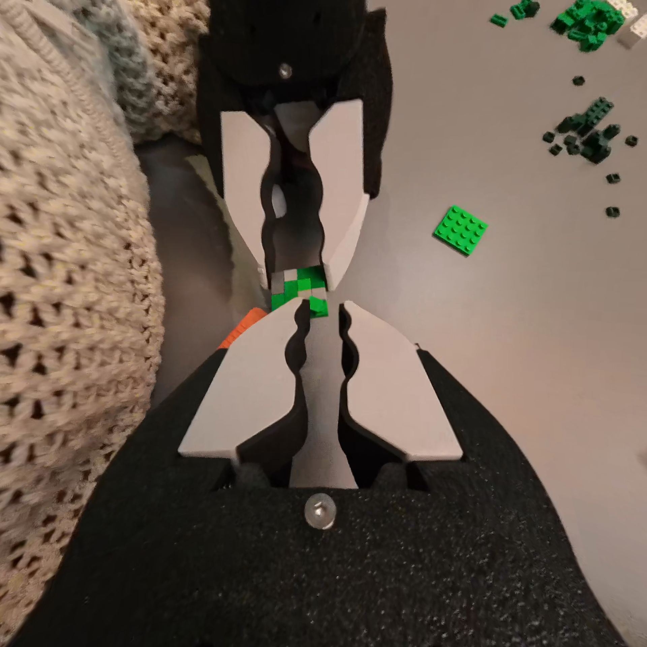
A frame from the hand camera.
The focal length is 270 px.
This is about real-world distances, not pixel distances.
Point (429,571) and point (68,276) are 12.2 centimeters apart.
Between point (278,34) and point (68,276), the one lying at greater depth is point (278,34).
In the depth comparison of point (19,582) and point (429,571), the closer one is point (429,571).
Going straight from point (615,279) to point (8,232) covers 34.0 centimeters.
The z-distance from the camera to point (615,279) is 21.1 centimeters.
